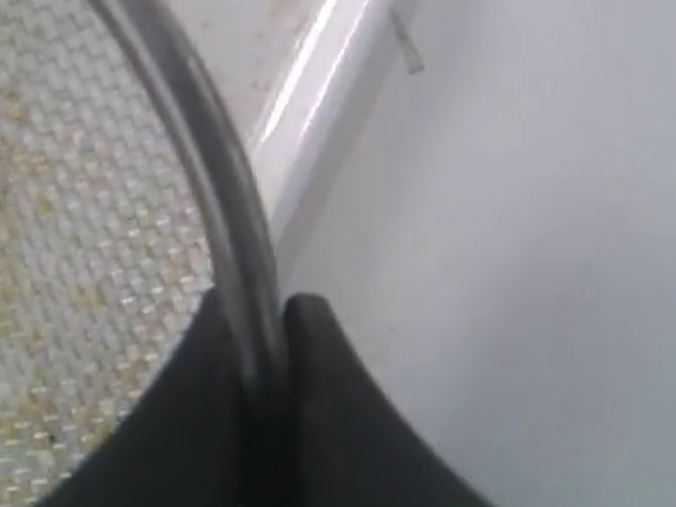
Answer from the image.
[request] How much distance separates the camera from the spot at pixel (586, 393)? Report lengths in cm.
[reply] 23.3 cm
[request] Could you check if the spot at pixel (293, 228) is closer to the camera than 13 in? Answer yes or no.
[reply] yes
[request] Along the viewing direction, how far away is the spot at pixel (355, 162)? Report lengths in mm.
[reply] 224 mm
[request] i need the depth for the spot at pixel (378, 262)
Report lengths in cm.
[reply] 22.7 cm
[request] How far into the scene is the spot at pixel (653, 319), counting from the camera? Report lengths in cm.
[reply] 23.0 cm
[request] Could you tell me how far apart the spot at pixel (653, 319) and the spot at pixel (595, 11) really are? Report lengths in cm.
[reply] 8.2 cm
